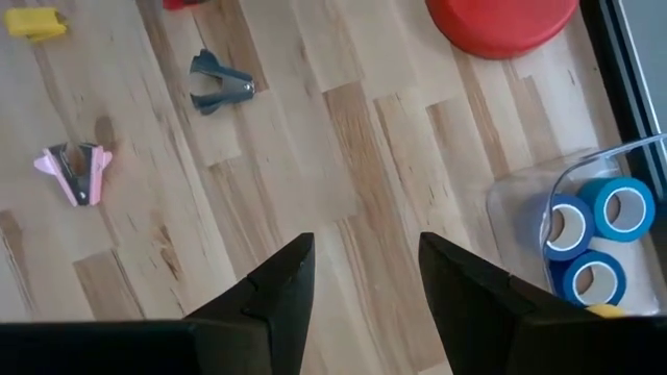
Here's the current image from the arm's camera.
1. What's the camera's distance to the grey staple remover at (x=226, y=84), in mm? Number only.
295
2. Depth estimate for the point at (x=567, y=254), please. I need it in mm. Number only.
309
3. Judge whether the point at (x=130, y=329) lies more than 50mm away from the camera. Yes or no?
no
